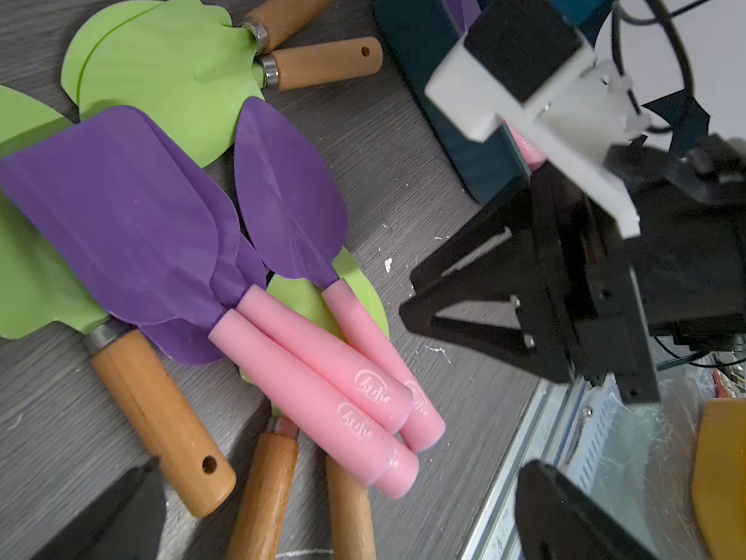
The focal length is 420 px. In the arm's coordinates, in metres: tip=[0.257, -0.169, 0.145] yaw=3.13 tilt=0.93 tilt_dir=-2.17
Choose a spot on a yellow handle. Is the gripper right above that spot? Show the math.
Yellow handle: pixel (195, 467)
Where the gripper would land: (189, 438)
Offset right in the image ≈ 0.003 m
Offset up in the image ≈ -0.010 m
Image right, in the arm's axes = (cos(yaw), sin(yaw)) = (cos(3.13), sin(3.13)) = (-1.000, 0.012)
Image up, in the arm's axes = (-sin(yaw), cos(yaw)) = (-0.012, -1.000)
Move = offset right * image right + offset up * image up = 0.003 * (-1.000, 0.012) + (-0.010) * (-0.012, -1.000) = (-0.003, 0.010) m
Target = tip + move = (0.257, -0.169) + (-0.003, 0.010) = (0.254, -0.159) m
Distance to move = sqrt((-0.003)^2 + 0.010^2) = 0.010 m
Lined up (within 0.02 m)? 0.010 < 0.02, so yes
